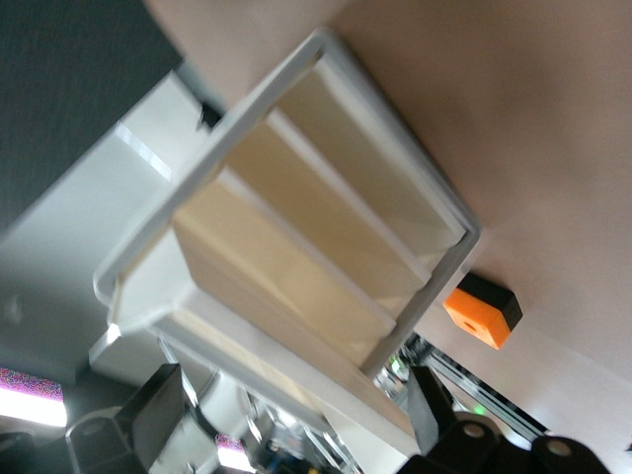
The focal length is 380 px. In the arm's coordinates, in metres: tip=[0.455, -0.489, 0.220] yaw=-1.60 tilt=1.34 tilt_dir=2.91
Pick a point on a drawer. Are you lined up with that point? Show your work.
Drawer: at (296, 347)
Spot straight below the gripper: (575, 40)
Gap right in the image ≈ -0.012 m
Gap up in the image ≈ -0.078 m
Image right, in the arm's axes = (cos(yaw), sin(yaw)) = (cos(-1.60), sin(-1.60)) = (-0.029, -1.000)
Image up, in the arm's axes = (-sin(yaw), cos(yaw)) = (1.000, -0.029)
Move = gap right × image right + gap up × image up = -0.012 × (-0.029, -1.000) + (-0.078) × (1.000, -0.029) = (-0.078, 0.014) m
New position = tip + move = (0.455, -0.489) + (-0.078, 0.014) = (0.377, -0.475) m
Distance to move = √((-0.078)² + 0.014²) = 0.079 m
Lined up (within 0.02 m)? 0.079 ≥ 0.02, so no
